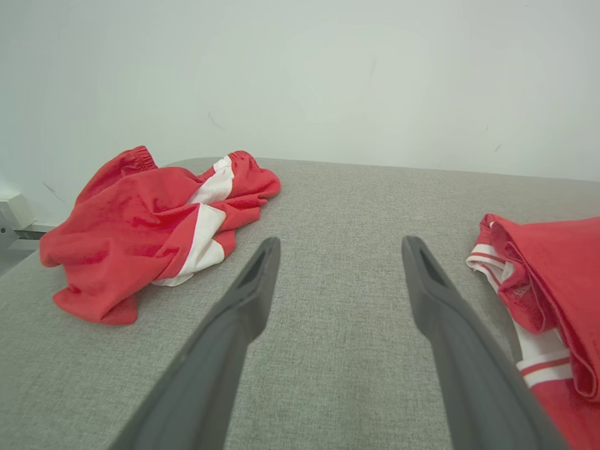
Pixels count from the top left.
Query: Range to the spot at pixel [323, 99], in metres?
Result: Estimated at 0.596 metres.
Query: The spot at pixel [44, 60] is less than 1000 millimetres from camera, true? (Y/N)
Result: Y
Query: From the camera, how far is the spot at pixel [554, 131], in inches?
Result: Roughly 21.0 inches.
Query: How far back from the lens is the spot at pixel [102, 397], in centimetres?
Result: About 18.8 centimetres from the camera.
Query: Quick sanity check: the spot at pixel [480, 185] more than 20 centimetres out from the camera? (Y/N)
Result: Y
